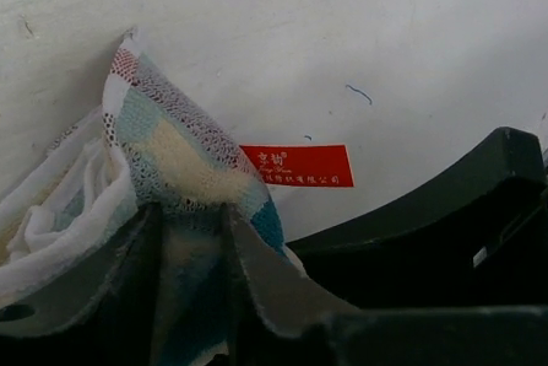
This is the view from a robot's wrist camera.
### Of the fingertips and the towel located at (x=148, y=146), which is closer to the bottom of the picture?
The fingertips.

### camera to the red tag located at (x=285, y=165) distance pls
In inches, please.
About 6.3 inches.

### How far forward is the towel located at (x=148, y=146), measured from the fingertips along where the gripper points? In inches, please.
About 0.3 inches.

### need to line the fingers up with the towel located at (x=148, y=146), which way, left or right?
Left.

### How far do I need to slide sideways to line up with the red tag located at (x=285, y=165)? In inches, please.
Right 1.2 inches.

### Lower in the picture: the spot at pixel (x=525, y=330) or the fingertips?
The spot at pixel (x=525, y=330).

